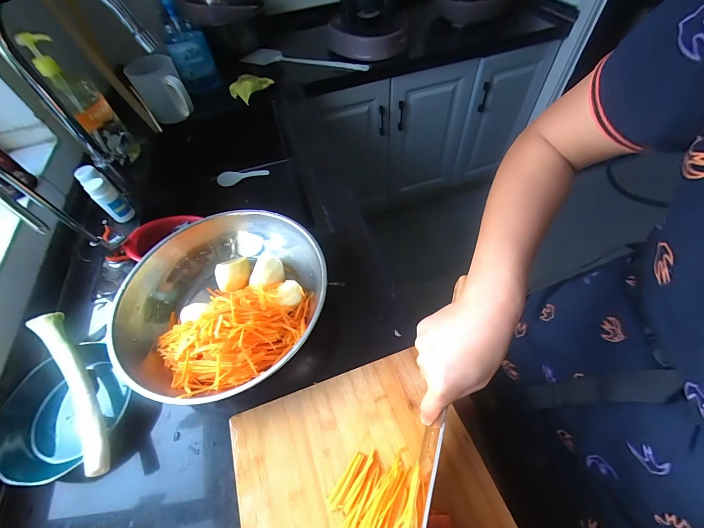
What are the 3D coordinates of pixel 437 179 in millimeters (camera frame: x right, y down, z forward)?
(423, -419, 1487)

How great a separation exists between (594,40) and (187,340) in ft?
4.869

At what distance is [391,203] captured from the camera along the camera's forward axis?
4.904 feet

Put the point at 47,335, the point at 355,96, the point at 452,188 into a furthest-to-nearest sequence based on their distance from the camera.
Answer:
the point at 452,188
the point at 355,96
the point at 47,335

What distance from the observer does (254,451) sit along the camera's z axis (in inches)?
14.41

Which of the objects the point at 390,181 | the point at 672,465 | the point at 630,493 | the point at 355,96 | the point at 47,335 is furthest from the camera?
the point at 390,181

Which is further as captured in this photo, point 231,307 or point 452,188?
point 452,188

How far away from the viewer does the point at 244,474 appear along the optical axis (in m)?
0.354

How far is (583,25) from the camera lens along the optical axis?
101.6cm

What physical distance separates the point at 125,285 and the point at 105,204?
262mm

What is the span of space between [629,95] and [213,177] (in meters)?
1.119

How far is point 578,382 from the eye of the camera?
0.372 metres

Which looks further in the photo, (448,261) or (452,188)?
(448,261)

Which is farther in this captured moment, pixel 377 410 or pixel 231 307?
pixel 231 307

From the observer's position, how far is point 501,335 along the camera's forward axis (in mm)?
267

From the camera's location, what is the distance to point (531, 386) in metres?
0.467

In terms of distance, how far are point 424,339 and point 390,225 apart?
1343 millimetres

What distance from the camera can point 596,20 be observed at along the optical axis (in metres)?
0.975

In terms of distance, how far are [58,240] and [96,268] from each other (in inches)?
3.19

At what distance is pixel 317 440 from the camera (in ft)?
1.201

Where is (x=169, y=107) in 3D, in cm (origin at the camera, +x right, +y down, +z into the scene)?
(-52.0, -44.6, 85.2)

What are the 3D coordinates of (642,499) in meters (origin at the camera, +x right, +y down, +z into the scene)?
(0.317, 0.256, 0.327)

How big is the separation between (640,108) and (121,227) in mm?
832
